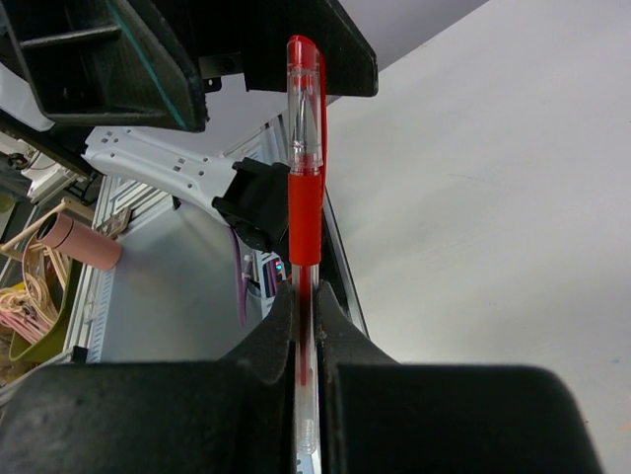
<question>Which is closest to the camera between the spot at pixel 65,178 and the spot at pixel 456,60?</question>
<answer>spot at pixel 456,60</answer>
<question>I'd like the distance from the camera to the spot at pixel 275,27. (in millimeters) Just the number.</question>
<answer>148</answer>
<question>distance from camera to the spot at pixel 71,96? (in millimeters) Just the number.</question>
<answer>127</answer>
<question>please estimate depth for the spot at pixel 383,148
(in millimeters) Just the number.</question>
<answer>529</answer>
